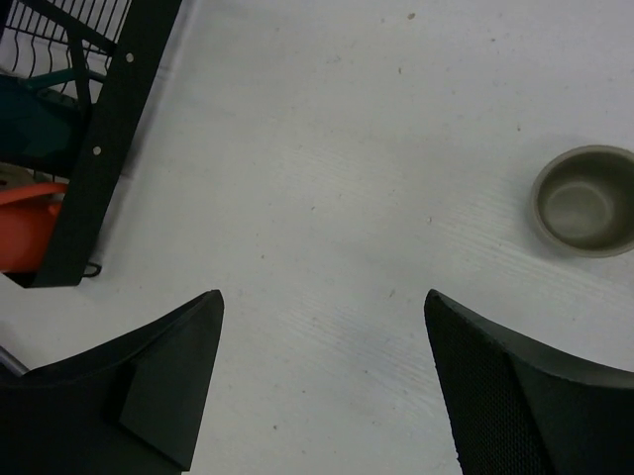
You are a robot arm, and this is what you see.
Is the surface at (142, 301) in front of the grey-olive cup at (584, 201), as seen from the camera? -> No.
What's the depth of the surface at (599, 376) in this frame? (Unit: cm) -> 6.4 centimetres from the camera.
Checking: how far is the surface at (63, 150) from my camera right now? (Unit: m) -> Depth: 0.362 metres.
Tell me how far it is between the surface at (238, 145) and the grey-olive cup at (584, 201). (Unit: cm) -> Roughly 29.1 centimetres in a straight line.
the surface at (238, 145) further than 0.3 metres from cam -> Yes.
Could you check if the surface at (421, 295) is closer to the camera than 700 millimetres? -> Yes.
